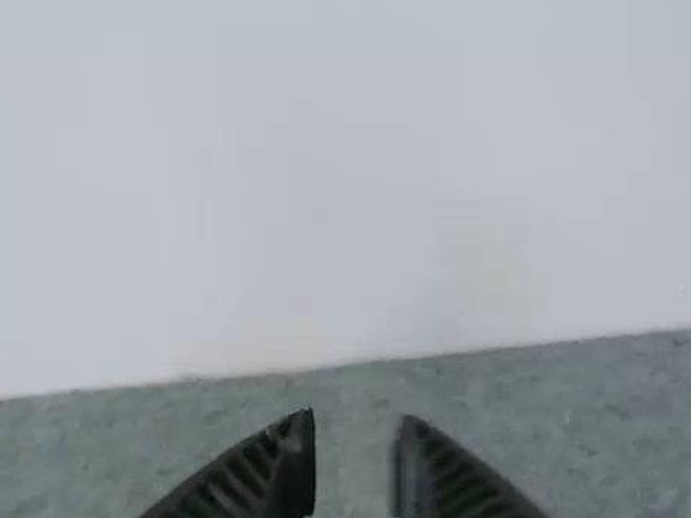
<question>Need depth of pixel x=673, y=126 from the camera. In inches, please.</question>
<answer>15.8</answer>
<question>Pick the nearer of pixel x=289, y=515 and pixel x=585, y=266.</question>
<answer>pixel x=289, y=515</answer>
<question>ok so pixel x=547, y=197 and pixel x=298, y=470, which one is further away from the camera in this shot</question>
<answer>pixel x=547, y=197</answer>
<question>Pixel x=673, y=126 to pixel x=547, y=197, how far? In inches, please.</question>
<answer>3.2</answer>
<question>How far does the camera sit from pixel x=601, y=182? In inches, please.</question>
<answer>16.4</answer>
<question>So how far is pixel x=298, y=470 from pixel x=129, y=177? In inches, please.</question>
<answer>13.0</answer>
